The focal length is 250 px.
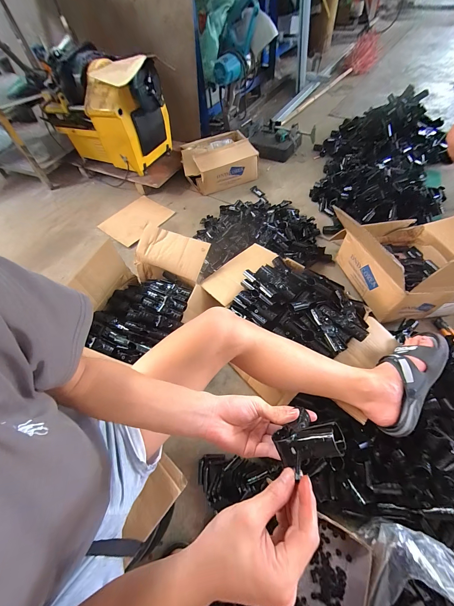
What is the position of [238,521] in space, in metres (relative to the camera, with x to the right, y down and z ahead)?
(0.011, 0.211, 0.239)

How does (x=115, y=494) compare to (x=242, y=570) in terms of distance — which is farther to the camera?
(x=115, y=494)

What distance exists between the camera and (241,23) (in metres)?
1.219

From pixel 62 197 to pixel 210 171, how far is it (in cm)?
94.8

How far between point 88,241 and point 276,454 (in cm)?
122.9

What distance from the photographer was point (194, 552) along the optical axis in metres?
0.241

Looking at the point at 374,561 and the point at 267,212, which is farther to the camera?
the point at 267,212

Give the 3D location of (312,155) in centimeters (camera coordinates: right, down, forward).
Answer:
(47.9, -82.9, 139.0)

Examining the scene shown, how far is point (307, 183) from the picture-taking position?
123.7 cm

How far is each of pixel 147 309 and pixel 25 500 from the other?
523mm

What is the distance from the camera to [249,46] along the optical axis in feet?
3.808

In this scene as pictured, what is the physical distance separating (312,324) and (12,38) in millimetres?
2579

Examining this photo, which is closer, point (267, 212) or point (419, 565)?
point (419, 565)

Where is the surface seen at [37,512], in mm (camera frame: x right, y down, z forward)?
(-192, 212, 251)

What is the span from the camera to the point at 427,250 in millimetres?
914

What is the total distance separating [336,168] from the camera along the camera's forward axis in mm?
1184

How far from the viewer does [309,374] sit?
0.560 meters

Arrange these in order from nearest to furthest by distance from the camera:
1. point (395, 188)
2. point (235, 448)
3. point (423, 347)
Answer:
point (235, 448)
point (423, 347)
point (395, 188)

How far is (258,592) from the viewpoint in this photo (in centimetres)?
20.5

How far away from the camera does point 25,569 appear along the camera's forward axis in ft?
0.766

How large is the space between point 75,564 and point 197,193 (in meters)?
1.349

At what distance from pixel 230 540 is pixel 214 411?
0.138 m

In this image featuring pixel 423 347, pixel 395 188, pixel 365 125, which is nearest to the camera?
pixel 423 347
